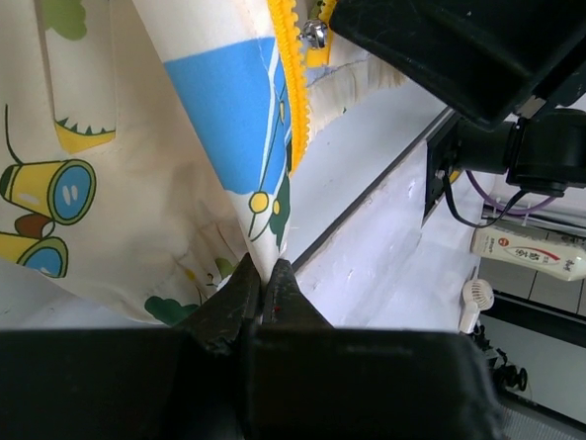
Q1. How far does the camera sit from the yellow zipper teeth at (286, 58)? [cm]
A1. 10.4 centimetres.

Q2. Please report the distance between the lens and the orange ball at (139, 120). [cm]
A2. Not in the image.

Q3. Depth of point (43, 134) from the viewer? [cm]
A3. 11.5 centimetres.

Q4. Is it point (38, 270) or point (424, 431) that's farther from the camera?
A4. Point (38, 270).

